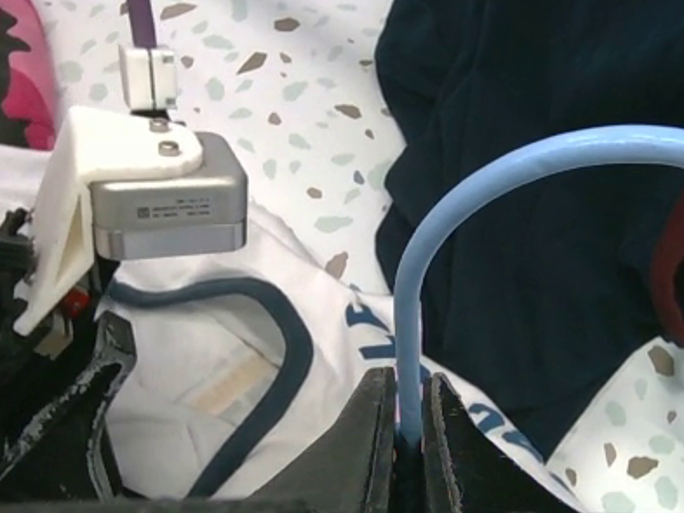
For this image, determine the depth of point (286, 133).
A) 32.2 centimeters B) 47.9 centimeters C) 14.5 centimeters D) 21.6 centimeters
B) 47.9 centimeters
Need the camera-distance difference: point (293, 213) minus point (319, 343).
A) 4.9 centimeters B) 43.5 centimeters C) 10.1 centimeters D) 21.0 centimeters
C) 10.1 centimeters
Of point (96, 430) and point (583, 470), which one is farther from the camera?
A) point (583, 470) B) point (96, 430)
A) point (583, 470)
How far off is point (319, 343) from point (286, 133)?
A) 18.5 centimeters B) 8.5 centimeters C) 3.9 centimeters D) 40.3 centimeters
A) 18.5 centimeters
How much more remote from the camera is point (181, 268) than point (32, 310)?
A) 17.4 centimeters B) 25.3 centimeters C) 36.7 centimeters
A) 17.4 centimeters
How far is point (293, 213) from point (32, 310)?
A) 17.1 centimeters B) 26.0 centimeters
B) 26.0 centimeters
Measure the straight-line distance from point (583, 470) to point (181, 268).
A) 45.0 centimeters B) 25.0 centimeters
B) 25.0 centimeters
